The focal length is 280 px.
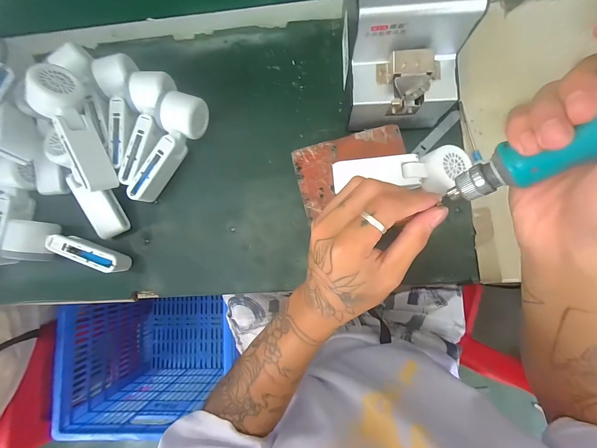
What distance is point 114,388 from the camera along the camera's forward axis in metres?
0.919

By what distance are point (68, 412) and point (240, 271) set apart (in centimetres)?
77.1

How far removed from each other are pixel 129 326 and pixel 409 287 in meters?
0.952

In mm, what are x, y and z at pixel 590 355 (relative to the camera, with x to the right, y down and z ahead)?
(233, 105, 224)

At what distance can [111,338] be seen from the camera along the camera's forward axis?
91.1 centimetres

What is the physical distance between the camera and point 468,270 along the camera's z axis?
1.255 feet

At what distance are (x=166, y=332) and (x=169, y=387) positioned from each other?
227 millimetres

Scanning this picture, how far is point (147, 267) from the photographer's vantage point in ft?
1.310

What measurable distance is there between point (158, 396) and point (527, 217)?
1.101 meters

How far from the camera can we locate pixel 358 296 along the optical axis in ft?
0.719

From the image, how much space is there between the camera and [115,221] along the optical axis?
1.301 ft

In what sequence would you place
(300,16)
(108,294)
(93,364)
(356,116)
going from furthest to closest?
(93,364), (108,294), (300,16), (356,116)

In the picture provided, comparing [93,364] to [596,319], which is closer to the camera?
[596,319]

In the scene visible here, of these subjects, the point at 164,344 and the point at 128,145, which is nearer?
the point at 128,145

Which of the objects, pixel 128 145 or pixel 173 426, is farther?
pixel 128 145

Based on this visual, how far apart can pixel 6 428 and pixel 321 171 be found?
38.37 inches

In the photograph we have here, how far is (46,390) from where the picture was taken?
0.739 metres

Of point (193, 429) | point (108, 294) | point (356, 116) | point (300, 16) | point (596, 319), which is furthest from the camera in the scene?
point (108, 294)

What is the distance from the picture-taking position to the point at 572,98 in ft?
0.503

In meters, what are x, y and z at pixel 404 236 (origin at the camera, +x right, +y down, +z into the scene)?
(0.081, 0.010, 0.214)

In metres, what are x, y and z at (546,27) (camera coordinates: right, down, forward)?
(0.372, -0.295, 0.422)

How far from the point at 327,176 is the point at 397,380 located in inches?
11.04

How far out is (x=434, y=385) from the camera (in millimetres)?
341
